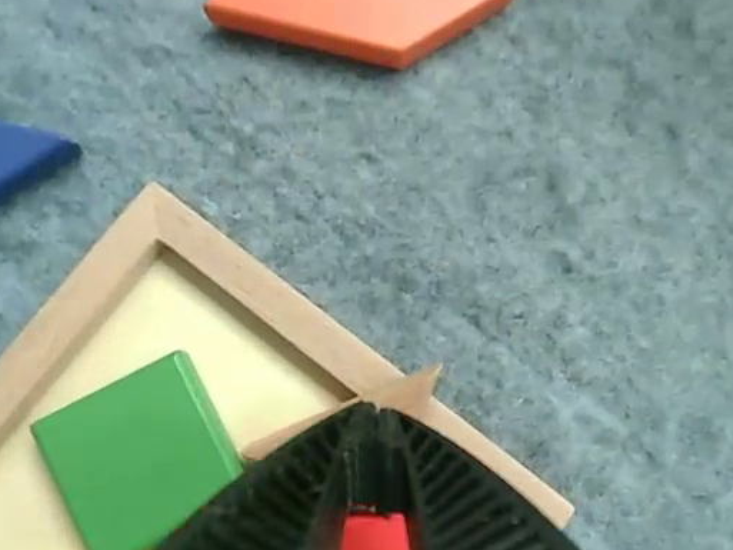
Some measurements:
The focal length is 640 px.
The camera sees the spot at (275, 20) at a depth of 157 millimeters.
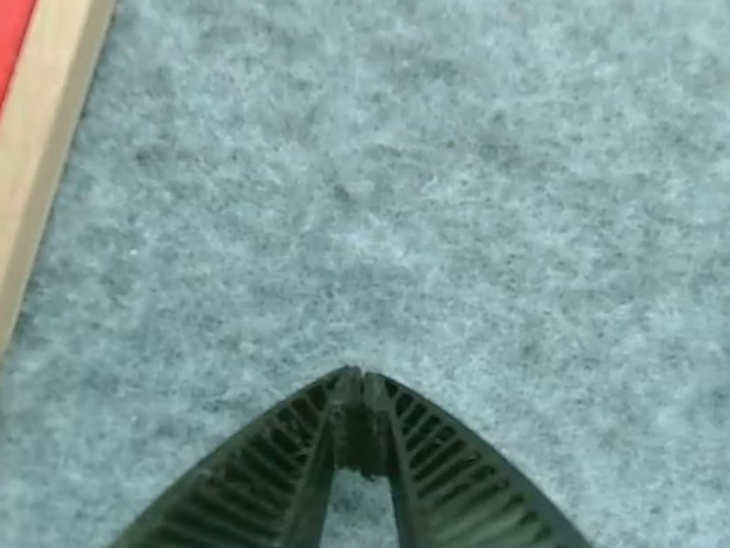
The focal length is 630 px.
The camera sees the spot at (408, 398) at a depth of 113 millimeters.
